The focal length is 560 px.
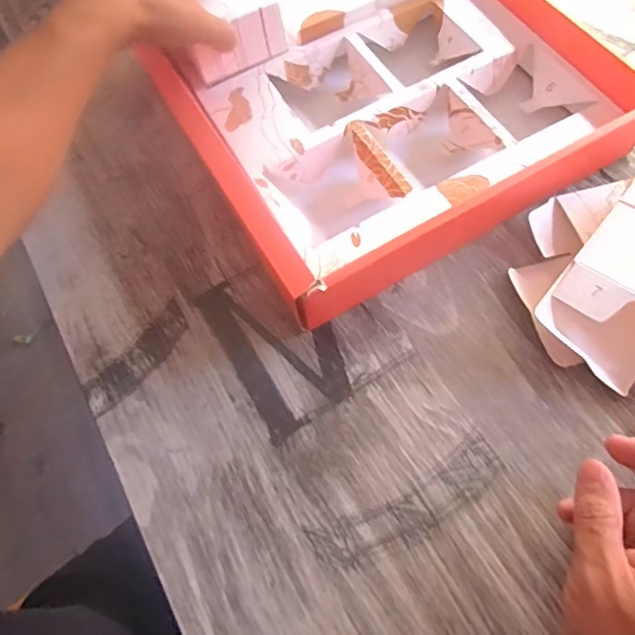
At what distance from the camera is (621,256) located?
15.92 inches

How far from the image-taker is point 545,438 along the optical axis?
40.1 cm

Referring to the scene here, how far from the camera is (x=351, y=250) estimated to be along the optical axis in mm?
419

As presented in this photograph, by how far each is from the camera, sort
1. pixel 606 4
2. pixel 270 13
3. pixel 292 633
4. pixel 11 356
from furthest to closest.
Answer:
pixel 11 356 → pixel 606 4 → pixel 270 13 → pixel 292 633

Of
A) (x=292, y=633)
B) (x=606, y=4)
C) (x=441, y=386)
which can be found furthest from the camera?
(x=606, y=4)

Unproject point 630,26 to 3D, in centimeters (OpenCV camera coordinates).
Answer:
(32.6, -30.4, 54.6)

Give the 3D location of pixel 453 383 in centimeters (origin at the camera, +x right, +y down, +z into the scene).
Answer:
(10.0, 4.6, 42.0)

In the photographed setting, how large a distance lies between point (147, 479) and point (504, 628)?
0.806 feet

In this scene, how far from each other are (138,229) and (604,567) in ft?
1.34

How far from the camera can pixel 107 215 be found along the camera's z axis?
49.2 cm

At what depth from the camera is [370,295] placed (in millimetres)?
447

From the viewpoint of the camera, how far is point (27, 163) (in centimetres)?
33.1

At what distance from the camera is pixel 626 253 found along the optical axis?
404 mm

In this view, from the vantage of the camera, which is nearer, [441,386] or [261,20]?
[441,386]

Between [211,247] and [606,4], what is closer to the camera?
[211,247]

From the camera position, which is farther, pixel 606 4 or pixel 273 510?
pixel 606 4

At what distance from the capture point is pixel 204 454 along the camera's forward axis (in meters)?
0.41

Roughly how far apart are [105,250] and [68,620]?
0.901 ft

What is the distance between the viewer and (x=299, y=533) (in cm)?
38.9

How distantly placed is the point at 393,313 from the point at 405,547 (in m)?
0.16

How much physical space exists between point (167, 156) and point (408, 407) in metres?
0.32

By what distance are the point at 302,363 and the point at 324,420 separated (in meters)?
0.04

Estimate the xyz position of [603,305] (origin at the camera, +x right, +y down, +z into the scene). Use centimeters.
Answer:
(20.1, -1.1, 39.6)
